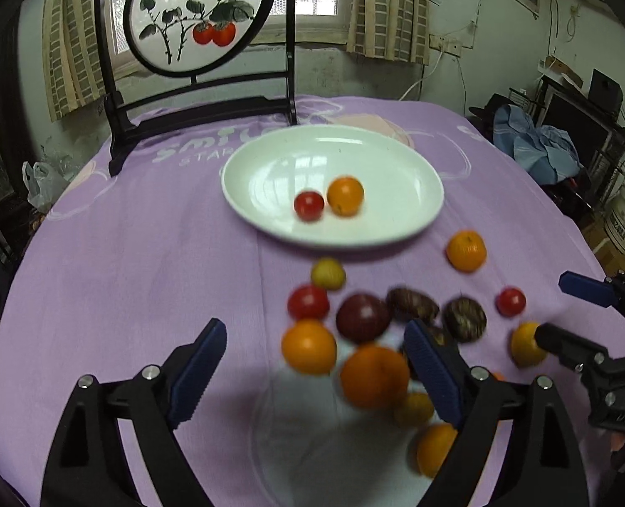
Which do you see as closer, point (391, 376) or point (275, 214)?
point (391, 376)

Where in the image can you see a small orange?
(344, 196)

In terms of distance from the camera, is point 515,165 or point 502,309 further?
point 515,165

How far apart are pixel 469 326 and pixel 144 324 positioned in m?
0.262

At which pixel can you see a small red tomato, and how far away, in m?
(309, 205), 0.235 m

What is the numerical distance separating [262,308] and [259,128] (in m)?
0.342

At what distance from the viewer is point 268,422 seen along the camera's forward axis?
5.49 inches

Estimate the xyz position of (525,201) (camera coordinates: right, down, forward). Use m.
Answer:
(0.342, -0.083, 0.298)

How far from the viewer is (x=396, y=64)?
0.832m

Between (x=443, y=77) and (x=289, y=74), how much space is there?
0.996 meters

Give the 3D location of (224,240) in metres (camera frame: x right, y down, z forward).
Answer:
(-0.085, -0.012, 0.238)

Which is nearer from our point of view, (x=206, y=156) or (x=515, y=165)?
(x=206, y=156)

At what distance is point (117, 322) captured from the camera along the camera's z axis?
17.2 centimetres

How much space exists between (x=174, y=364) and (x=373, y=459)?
0.138 metres

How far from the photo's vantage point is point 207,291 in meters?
0.201

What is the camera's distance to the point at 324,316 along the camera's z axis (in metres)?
0.180

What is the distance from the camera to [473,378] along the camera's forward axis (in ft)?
0.214

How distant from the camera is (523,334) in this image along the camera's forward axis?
15.0cm

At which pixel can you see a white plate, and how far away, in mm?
(402,233), 202 mm

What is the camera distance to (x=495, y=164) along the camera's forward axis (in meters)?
0.358

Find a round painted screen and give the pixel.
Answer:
(198, 30)
